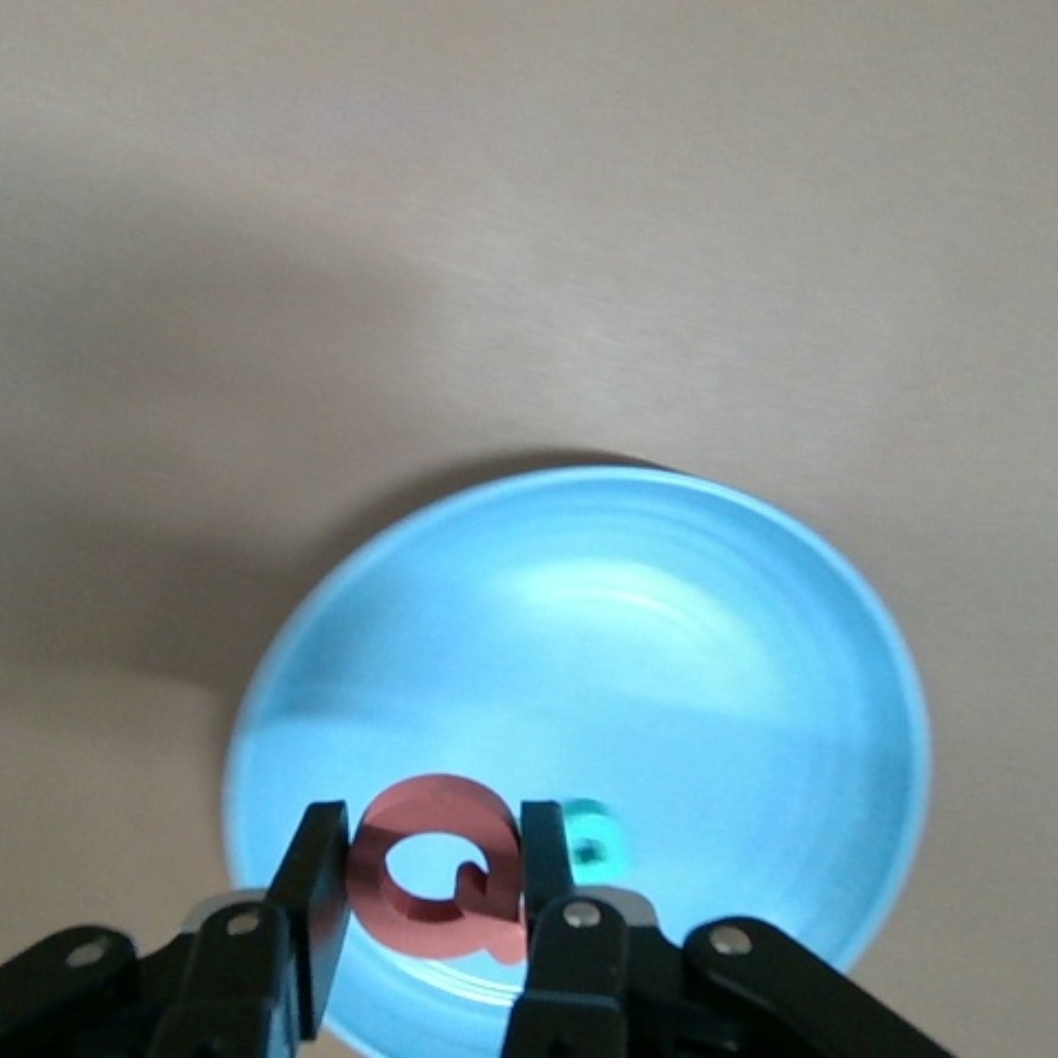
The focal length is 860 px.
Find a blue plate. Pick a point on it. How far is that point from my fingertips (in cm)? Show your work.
Where the fingertips would meet: pixel (433, 843), depth: about 16.4 cm
Blue plate: pixel (633, 640), depth: about 25.0 cm
Forward = object depth - fingertip depth = 25.0 - 16.4 = 8.6 cm
Right of the fingertips: about 5.3 cm
Down from the fingertips: about -2.8 cm
Distance = sqrt(forward^2 + right^2 + down^2) = sqrt(8.6^2 + 5.3^2 + (-2.8)^2) = 10.5 cm
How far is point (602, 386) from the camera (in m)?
0.236
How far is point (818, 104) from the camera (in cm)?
22.6
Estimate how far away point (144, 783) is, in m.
0.248
